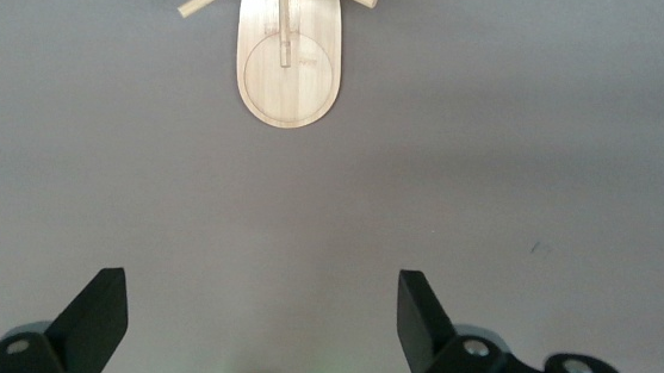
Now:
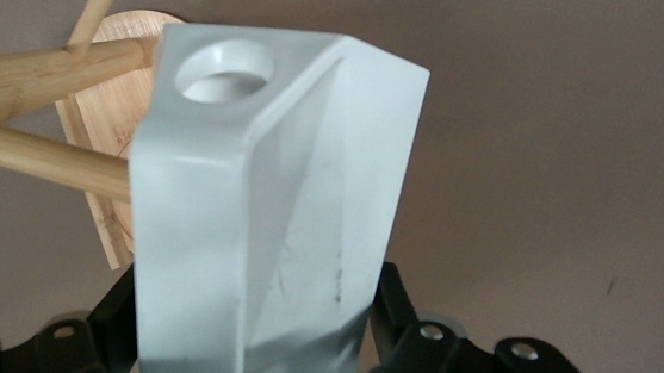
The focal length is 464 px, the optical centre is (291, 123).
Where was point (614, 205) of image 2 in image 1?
[554, 191]
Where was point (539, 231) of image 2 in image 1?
[498, 190]
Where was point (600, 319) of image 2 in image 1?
[520, 268]
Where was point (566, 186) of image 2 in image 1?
[526, 166]
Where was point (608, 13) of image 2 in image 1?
[587, 62]
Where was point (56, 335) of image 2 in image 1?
on the gripper
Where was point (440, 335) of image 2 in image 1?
on the gripper
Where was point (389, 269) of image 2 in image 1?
on the gripper
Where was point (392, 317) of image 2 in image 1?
on the gripper
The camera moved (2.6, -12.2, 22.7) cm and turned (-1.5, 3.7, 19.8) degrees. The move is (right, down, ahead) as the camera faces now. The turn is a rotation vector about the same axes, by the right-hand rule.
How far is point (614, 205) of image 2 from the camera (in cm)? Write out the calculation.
Match in image 1: (554, 191)
Lens distortion: small
Without the rotation = (554, 191) rotated by (1.5, -3.7, -19.8) degrees = (521, 92)
Parallax in y = 92 - 205 = -113 px
Pixels from centre = 92 - 123 = -31 px
Depth = (focal length * move down - pixels from centre * move ahead) / parallax = (464 * (-12.2) - (-31) * 22.7) / (-113) = (-5660.8 - (-703.7)) / (-113) = -4957.1 / (-113) = 43.9 cm
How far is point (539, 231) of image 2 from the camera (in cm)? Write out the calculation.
Match in image 1: (498, 190)
Lens distortion: small
Without the rotation = (498, 190) rotated by (1.5, -3.7, -19.8) degrees = (471, 109)
Parallax in y = 109 - 231 = -122 px
Pixels from centre = 109 - 123 = -14 px
Depth = (focal length * move down - pixels from centre * move ahead) / parallax = (464 * (-12.2) - (-14) * 22.7) / (-122) = (-5660.8 - (-317.8)) / (-122) = -5343 / (-122) = 43.8 cm
